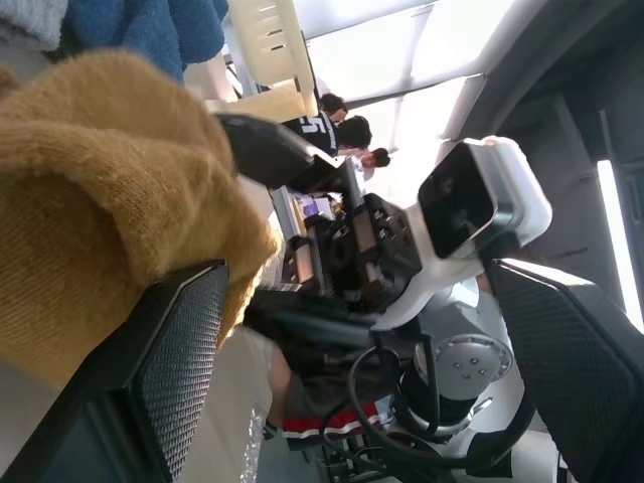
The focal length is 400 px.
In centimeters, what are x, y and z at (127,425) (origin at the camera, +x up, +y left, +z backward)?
(-2.6, 2.8, -5.7)

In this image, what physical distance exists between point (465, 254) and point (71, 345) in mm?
144

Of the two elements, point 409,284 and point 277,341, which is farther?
point 409,284

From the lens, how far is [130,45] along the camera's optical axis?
0.568 ft

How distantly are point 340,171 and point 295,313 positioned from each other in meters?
0.076

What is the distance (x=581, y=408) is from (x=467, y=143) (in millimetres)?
122

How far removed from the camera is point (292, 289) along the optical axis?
0.159 m

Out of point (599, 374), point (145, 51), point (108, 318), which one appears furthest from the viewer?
point (145, 51)

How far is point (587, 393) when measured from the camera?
0.065 meters

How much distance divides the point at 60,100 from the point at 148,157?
2.9 cm

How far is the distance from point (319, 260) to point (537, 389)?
11.8cm

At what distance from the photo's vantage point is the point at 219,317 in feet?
0.307

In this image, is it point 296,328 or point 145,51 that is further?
point 145,51

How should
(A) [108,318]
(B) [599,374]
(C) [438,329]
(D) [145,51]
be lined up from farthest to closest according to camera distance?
(C) [438,329]
(D) [145,51]
(A) [108,318]
(B) [599,374]

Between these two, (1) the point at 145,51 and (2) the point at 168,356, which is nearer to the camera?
(2) the point at 168,356

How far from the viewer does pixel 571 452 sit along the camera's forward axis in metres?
0.070

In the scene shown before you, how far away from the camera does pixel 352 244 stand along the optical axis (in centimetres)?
18.0

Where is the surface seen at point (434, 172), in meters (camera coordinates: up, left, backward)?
(0.034, -0.052, -0.186)

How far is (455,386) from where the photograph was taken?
268 millimetres

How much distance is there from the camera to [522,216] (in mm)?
148

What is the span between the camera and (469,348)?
248 millimetres

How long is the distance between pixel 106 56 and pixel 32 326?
69 millimetres

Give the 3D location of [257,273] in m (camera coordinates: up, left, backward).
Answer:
(-0.009, 0.021, -0.126)
